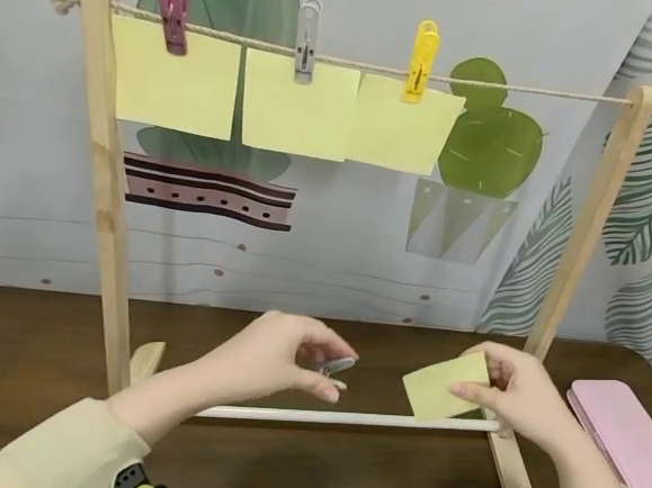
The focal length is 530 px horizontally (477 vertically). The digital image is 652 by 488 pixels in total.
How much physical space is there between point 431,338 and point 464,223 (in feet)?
0.862

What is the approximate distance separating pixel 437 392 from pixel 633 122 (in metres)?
0.299

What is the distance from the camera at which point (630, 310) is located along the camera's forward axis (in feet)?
2.402

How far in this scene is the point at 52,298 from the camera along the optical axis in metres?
0.766

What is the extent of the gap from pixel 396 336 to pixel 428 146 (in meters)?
0.494

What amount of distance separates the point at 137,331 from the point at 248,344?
1.313ft

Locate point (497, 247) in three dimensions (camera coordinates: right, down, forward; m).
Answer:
(0.224, 0.005, 0.667)

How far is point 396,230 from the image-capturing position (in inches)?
26.08

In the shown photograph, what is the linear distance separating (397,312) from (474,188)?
0.836ft

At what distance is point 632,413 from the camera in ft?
1.970

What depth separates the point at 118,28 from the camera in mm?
368

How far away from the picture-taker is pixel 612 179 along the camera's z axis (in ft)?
1.281

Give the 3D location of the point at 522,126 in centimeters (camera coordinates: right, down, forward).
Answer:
(21.3, -14.3, 55.2)

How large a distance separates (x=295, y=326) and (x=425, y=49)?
0.245 m

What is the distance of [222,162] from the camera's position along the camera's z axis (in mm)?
623

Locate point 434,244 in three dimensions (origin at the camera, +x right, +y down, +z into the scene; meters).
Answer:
(0.140, 0.001, 0.666)

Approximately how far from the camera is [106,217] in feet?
1.445

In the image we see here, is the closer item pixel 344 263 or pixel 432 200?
pixel 432 200

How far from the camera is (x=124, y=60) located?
38.0 cm
